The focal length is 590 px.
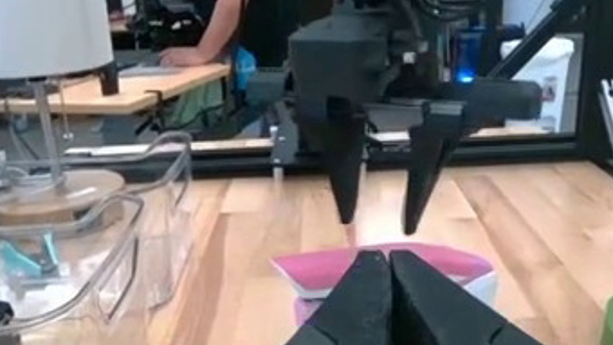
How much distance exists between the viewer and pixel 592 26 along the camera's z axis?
0.722m

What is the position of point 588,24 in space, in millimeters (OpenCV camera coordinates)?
(362, -189, 726)

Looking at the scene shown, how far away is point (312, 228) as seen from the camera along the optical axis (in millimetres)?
624

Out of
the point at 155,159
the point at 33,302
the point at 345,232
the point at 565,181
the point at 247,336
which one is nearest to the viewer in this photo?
the point at 247,336

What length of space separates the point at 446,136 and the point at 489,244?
26.8 centimetres

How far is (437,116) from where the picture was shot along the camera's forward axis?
1.046ft

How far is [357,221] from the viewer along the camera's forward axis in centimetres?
63.8

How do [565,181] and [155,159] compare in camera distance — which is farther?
[155,159]

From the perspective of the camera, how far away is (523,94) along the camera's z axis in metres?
0.295

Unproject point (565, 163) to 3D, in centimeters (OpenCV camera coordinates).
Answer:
(35.3, -1.2, 77.5)

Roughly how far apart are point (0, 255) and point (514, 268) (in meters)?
0.481

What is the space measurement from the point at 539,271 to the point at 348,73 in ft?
1.003

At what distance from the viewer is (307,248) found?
58.0 centimetres

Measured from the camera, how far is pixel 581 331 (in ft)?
1.344

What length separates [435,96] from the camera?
328mm

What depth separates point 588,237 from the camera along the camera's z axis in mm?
557

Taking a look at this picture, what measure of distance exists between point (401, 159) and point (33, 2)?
1.558 feet

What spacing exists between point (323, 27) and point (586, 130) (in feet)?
1.937

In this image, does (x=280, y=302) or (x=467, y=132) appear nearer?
(x=467, y=132)

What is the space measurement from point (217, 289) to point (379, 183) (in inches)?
12.08

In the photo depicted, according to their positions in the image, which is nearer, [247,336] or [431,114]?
[431,114]

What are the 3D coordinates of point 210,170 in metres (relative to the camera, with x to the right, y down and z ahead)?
(-0.132, -0.002, 0.820)

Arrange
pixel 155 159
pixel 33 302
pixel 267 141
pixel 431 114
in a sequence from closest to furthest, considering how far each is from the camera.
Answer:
1. pixel 431 114
2. pixel 33 302
3. pixel 155 159
4. pixel 267 141
